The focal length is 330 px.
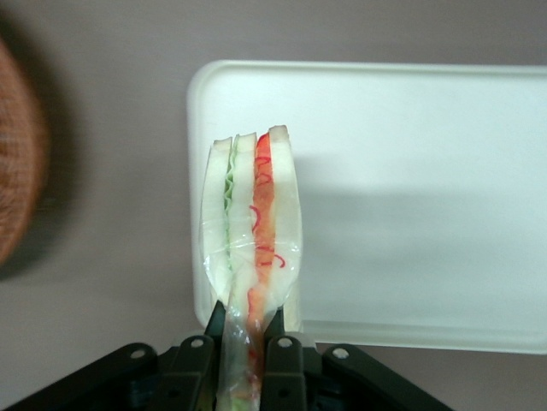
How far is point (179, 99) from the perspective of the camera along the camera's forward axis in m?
0.300

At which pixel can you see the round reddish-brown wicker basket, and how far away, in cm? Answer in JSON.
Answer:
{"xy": [17, 163], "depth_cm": 26.9}

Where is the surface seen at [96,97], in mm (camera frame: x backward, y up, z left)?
(-301, 103, 164)

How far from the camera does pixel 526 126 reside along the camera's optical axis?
28.7 cm

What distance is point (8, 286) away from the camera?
35.1 centimetres

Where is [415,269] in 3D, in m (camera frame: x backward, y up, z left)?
(-0.323, -0.058, -0.137)

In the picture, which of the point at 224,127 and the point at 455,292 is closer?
the point at 224,127

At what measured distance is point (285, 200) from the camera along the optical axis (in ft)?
0.464

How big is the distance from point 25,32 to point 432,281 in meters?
0.437

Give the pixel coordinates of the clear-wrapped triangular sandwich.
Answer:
(253,223)

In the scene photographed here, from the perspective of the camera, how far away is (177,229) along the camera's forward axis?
1.078 feet

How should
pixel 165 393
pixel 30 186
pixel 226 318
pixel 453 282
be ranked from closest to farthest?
pixel 165 393 → pixel 226 318 → pixel 30 186 → pixel 453 282

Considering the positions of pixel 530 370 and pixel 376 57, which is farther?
pixel 530 370

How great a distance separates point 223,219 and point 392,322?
0.875 ft

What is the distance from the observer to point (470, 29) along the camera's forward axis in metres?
0.273

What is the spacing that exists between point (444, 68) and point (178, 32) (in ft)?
0.759

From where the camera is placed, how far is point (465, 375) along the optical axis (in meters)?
0.349

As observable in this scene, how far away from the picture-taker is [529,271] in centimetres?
31.7

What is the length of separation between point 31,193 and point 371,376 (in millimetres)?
288
